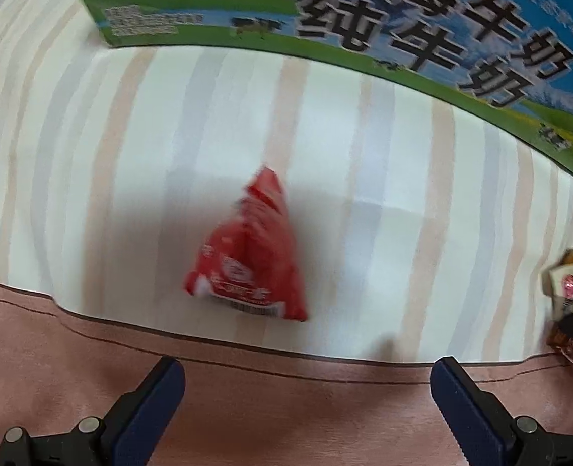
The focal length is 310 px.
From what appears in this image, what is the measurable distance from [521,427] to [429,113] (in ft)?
0.464

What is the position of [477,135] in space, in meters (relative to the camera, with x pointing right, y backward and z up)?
(0.100, -0.136, 0.055)

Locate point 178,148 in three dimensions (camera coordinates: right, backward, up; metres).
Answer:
(-0.050, -0.133, 0.040)

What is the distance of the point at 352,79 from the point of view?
0.450ft

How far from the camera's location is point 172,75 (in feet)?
0.445

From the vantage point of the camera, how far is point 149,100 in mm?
135

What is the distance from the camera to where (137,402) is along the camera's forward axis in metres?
0.072

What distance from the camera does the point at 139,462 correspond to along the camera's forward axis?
6.0cm

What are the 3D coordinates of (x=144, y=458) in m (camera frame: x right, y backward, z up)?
(-0.042, -0.063, -0.062)

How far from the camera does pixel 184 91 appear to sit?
135 millimetres

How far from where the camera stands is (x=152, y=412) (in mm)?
76

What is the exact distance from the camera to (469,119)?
0.137m

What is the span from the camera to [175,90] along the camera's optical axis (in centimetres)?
13.5
